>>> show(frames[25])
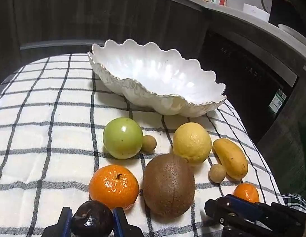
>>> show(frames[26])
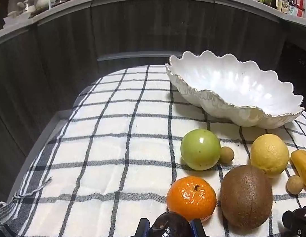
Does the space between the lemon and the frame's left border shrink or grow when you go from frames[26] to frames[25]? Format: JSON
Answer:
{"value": "shrink"}
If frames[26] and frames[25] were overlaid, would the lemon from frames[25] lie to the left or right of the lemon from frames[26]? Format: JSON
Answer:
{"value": "left"}
